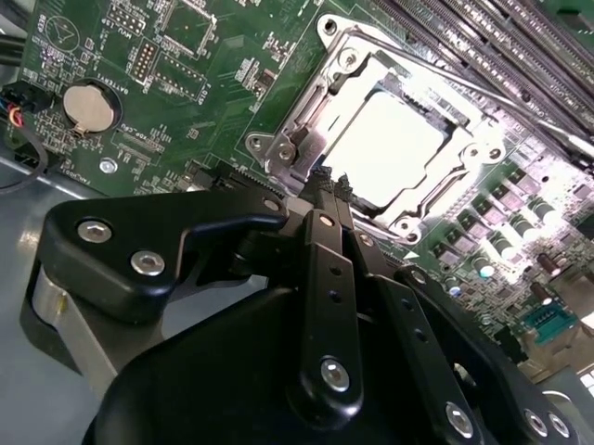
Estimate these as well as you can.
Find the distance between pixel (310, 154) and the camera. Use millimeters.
Somewhere near 160 millimeters.

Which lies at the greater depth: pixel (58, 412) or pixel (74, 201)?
Pixel (58, 412), I'd say.

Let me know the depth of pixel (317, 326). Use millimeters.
Roughly 71 millimeters from the viewpoint.

